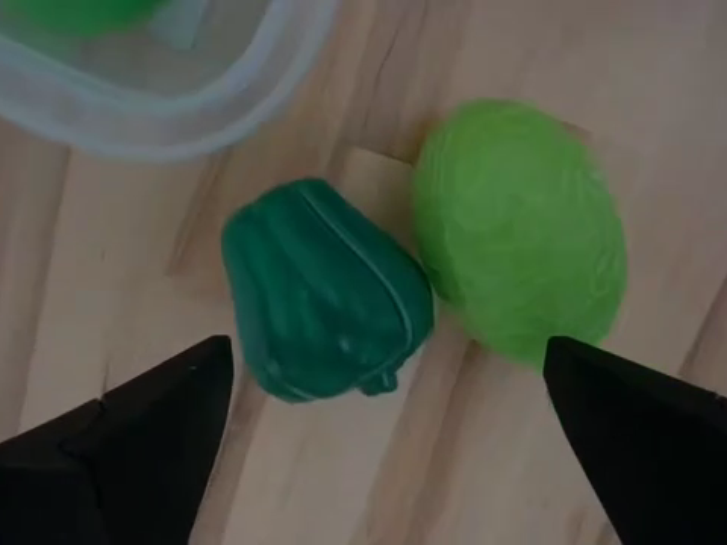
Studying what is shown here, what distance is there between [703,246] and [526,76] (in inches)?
3.29

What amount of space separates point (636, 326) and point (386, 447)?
0.305 feet

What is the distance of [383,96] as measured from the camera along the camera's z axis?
13.5 cm

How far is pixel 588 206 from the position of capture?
0.112m

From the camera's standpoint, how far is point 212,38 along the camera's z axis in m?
0.124

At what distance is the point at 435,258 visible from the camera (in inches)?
4.44

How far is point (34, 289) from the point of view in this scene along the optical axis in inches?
5.16

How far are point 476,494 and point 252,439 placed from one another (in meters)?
0.081

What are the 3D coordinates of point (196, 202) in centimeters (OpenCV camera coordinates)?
(-4.6, -1.9, 13.3)

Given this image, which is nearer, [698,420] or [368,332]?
[698,420]

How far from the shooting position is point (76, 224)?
129mm

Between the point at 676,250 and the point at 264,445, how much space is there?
0.147m

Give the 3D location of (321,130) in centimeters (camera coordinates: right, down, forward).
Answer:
(-1.2, -3.9, 13.4)

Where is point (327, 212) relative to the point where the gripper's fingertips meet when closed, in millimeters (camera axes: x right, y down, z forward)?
(-14, -34, 3)

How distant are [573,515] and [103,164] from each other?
0.196 metres

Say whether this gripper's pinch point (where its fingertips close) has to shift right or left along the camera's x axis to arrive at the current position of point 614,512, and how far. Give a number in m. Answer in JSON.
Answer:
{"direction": "right", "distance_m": 0.038}

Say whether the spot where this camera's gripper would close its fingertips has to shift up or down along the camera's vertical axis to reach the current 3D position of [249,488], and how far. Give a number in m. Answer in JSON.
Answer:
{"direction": "down", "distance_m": 0.050}

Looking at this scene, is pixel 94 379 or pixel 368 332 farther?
pixel 94 379

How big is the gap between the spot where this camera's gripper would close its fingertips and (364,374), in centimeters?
0.7

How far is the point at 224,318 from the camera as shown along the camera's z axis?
14.2 cm

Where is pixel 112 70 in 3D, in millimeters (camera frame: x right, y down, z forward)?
(-64, -51, 122)

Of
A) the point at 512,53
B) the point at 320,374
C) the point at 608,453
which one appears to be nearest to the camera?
the point at 608,453

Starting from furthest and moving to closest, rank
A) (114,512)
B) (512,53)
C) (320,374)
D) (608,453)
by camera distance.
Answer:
1. (512,53)
2. (320,374)
3. (608,453)
4. (114,512)

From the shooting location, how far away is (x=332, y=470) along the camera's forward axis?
0.527 ft

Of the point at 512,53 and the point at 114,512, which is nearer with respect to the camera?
the point at 114,512

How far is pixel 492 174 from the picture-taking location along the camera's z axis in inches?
4.17

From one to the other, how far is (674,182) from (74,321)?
0.606 ft
